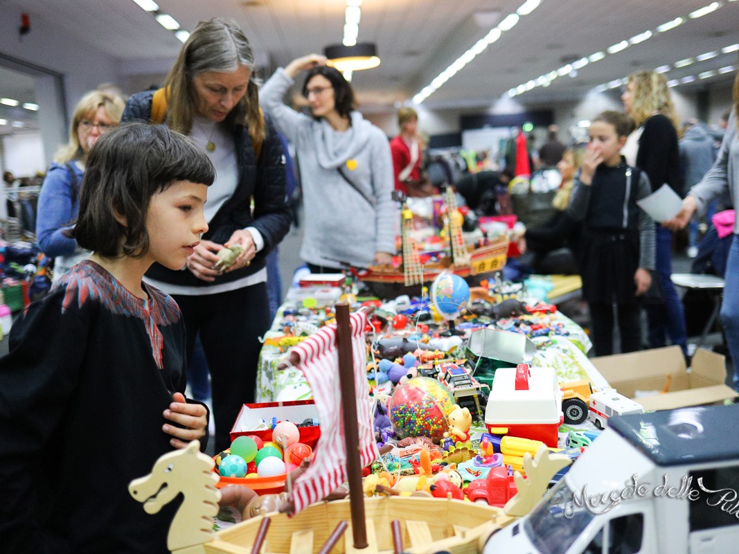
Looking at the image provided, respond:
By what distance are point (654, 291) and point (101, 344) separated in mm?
2996

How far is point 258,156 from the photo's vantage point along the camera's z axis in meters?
2.17

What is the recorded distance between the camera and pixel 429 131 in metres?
23.0

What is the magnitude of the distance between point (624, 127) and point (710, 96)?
17.7 meters

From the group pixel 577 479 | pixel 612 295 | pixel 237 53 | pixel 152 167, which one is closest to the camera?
pixel 577 479

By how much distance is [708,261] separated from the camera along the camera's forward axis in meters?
4.48

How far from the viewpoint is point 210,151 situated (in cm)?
203

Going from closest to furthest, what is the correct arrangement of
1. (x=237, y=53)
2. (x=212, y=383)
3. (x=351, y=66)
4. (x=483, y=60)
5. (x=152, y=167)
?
1. (x=152, y=167)
2. (x=237, y=53)
3. (x=212, y=383)
4. (x=351, y=66)
5. (x=483, y=60)

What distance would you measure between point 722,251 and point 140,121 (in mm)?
4022

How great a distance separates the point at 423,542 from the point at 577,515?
0.24 meters

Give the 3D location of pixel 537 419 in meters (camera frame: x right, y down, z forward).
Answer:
(0.38, 0.32, 1.43)

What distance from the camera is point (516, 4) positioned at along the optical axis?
322 inches

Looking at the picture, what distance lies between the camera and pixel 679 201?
116 inches

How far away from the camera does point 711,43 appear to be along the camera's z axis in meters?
9.54

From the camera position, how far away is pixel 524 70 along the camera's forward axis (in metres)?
14.5

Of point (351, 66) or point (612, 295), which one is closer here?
point (612, 295)

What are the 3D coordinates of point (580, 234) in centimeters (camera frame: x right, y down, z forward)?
(131, -26, 394)

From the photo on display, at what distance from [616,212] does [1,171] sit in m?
6.68

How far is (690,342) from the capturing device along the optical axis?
182 inches

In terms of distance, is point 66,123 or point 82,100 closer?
point 82,100

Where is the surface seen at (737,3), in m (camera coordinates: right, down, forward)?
(3.06, -2.27, 5.24)

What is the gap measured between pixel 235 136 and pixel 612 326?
2.47 meters
